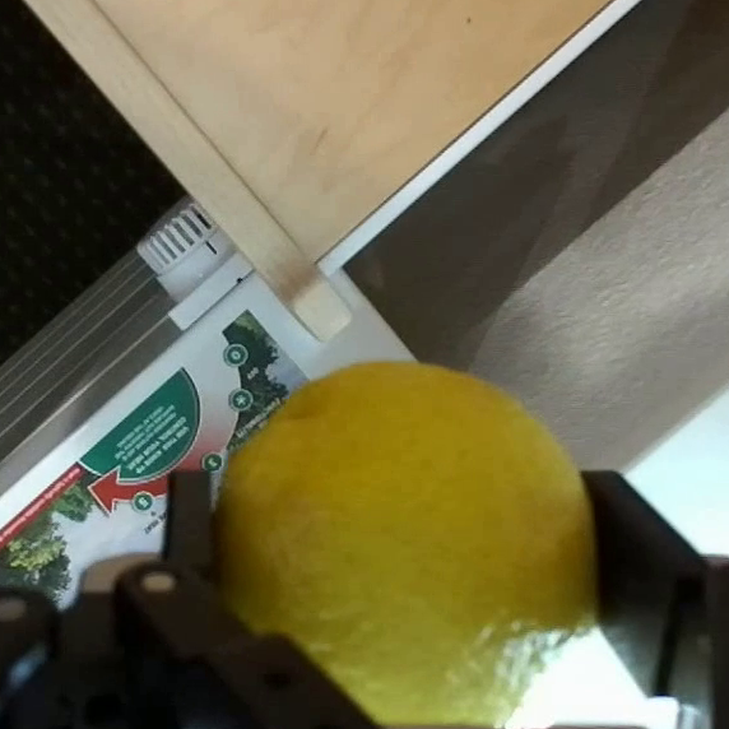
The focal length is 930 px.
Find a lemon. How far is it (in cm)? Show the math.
Location: (405, 525)
Endpoints: (273, 415), (544, 661)
Apparent size = √((544 - 273)² + (661 - 415)²) = 366 px
Real size ≈ 5.8 cm
Depth = focal length · real size / apparent size = 930 · 5.8 / 366 = 14.7 cm
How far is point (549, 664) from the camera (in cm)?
14.1
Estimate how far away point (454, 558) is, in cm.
13.8
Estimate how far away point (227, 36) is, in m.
0.352
